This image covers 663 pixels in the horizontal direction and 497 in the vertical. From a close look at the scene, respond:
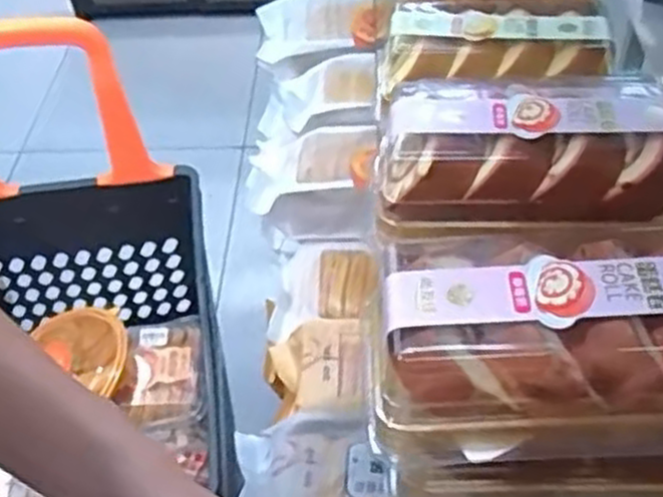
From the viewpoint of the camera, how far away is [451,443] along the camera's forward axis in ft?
1.305

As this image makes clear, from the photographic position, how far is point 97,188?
1.059 m

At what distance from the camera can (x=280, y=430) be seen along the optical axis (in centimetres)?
72.0

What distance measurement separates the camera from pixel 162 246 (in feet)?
3.756

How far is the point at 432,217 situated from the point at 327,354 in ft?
1.016

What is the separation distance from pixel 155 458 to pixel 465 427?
0.521ft

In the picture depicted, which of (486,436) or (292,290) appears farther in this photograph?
(292,290)

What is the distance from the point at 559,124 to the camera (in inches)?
18.34

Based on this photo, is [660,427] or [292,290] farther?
[292,290]

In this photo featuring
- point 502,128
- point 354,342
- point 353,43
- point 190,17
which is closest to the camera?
point 502,128

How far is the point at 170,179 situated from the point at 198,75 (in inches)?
46.88

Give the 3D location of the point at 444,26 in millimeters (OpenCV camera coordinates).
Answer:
(98, -192, 676)

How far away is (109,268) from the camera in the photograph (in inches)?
45.14

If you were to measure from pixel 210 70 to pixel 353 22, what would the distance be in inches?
47.05

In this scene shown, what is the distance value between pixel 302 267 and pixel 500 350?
1.689 feet

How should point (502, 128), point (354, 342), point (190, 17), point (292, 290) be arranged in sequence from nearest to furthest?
1. point (502, 128)
2. point (354, 342)
3. point (292, 290)
4. point (190, 17)

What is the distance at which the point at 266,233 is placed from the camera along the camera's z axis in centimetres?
186.9

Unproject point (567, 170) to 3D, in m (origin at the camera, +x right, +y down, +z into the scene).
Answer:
(0.141, -0.047, 0.468)

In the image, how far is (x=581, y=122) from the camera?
46.5 cm

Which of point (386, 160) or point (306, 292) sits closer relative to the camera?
point (386, 160)

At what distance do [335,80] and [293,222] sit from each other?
0.777 feet

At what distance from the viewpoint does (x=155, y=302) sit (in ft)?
3.958

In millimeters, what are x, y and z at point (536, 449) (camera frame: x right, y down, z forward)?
(104, 102, 398)
